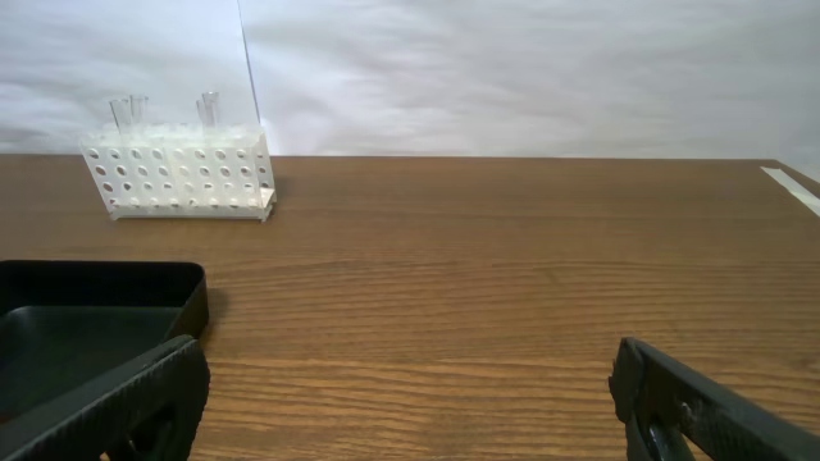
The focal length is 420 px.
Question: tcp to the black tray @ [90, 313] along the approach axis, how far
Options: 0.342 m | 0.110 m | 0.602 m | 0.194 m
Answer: 0.194 m

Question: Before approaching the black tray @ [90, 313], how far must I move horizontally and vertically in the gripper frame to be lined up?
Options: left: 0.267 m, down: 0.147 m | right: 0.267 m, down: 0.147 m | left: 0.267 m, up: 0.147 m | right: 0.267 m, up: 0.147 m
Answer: left: 0.267 m, down: 0.147 m

